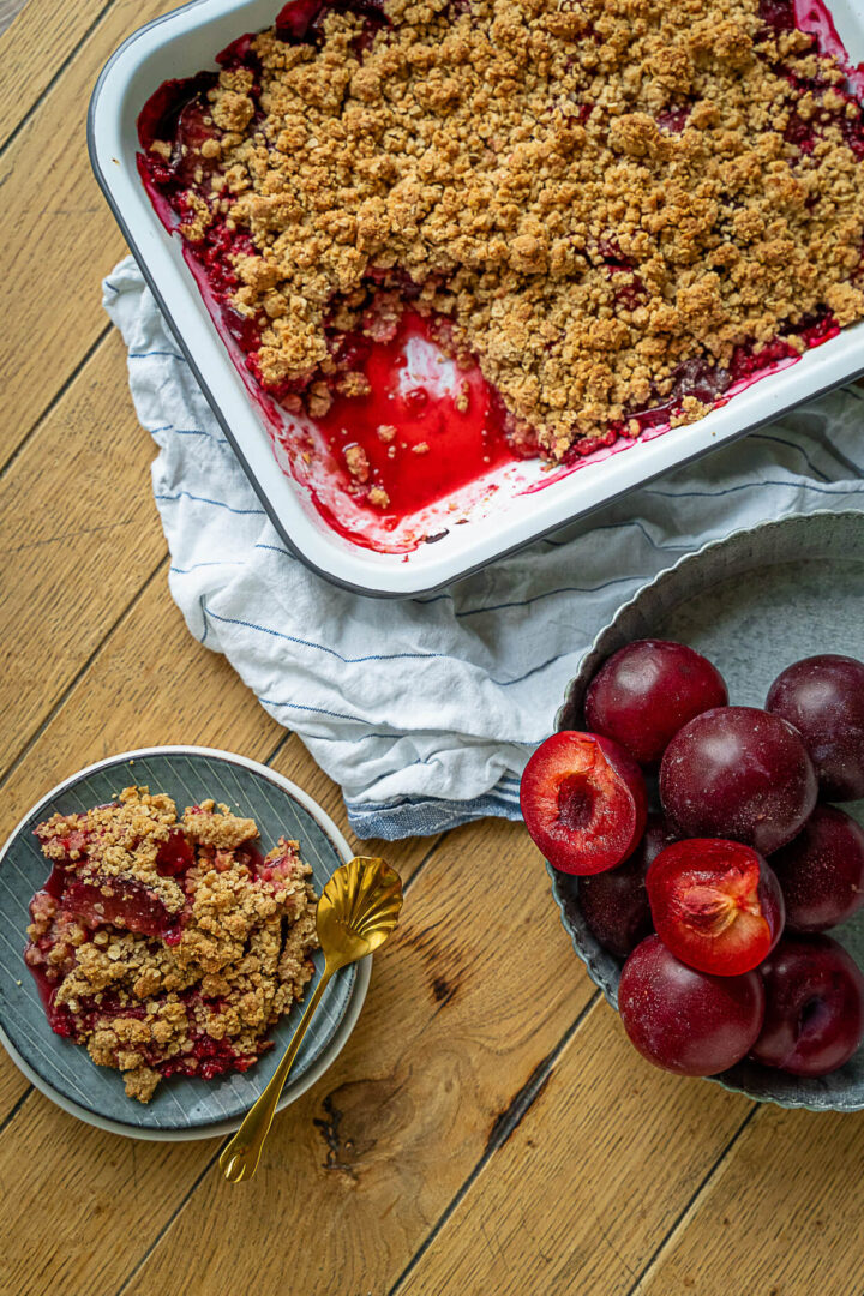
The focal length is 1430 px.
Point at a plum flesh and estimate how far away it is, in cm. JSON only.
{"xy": [583, 803], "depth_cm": 54.1}
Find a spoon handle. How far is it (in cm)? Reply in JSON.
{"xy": [268, 1101], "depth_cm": 58.7}
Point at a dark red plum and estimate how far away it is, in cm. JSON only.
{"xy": [738, 778], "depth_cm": 51.7}
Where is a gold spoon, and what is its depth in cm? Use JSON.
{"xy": [341, 943], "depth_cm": 59.4}
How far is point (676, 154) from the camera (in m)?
0.603
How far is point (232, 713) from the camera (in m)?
0.648
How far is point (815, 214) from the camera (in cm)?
60.8
